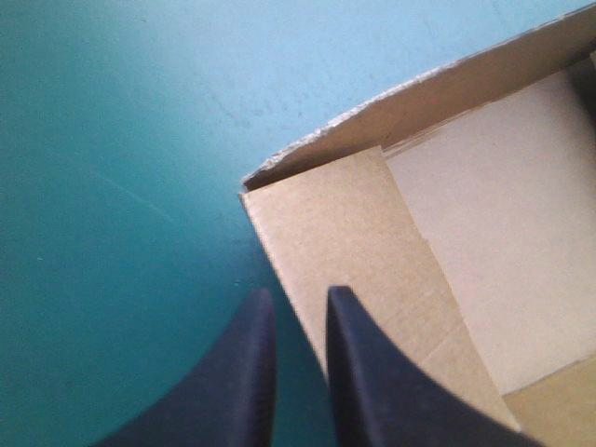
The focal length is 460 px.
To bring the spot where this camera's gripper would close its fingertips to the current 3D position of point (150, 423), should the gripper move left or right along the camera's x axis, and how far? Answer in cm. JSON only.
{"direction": "left", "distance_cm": 2.1}

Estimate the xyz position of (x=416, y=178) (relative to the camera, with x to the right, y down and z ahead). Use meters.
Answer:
(0.083, -0.015, 0.311)

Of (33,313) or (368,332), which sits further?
(33,313)

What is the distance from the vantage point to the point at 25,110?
1.053 feet

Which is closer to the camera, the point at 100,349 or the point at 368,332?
the point at 368,332

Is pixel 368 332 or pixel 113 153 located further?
pixel 113 153

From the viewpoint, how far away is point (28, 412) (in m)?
0.309

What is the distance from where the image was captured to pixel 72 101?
1.051 ft

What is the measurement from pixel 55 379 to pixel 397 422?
0.314 meters

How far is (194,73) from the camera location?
1.045ft

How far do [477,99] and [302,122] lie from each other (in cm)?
11.1

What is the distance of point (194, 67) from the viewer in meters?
0.319

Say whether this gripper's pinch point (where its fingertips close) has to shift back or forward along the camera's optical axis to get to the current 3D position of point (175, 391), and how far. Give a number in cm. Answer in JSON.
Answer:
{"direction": "back", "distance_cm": 4.6}

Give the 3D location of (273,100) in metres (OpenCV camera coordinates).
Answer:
(-0.014, -0.069, 0.316)

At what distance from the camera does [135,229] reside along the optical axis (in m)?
0.314

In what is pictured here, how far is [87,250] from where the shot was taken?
31.4 cm

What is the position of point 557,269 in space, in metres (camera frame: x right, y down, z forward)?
(0.172, 0.045, 0.304)

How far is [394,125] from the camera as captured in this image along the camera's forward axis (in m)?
0.243

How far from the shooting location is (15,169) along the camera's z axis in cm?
31.9

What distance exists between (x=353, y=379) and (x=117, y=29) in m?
0.316

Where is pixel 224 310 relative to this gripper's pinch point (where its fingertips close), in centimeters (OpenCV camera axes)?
(-4.8, 4.2, 18.8)

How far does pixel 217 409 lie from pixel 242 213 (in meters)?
0.246

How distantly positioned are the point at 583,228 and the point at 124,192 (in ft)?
1.007

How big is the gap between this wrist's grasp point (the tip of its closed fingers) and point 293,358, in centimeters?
19.9

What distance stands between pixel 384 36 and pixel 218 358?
0.282 metres
